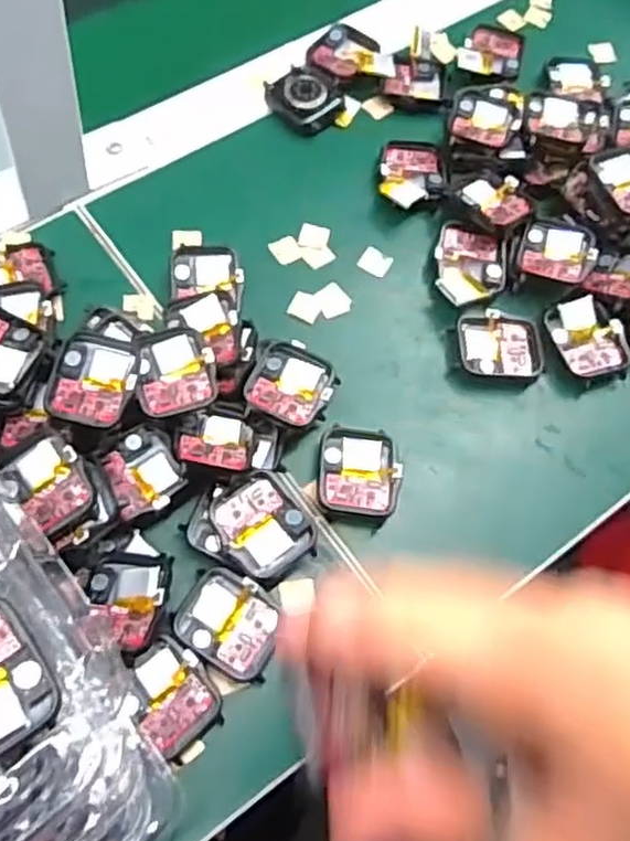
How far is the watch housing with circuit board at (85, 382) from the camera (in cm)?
34.4
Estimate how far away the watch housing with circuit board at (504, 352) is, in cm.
40.5
